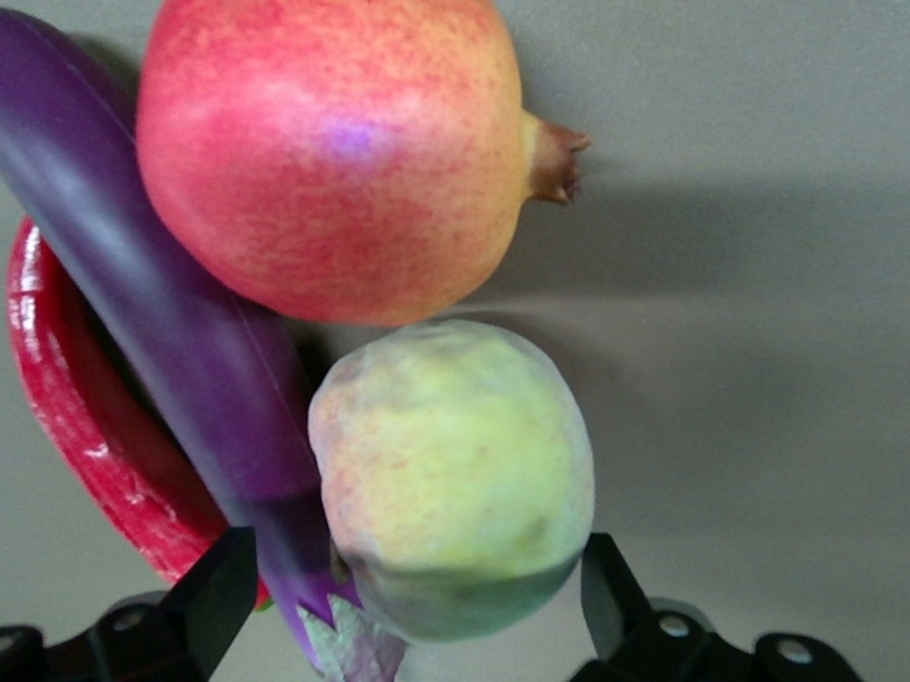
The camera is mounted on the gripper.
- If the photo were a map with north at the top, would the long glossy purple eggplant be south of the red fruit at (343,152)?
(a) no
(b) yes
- b
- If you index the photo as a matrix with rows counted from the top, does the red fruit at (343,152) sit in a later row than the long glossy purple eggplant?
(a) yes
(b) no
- b
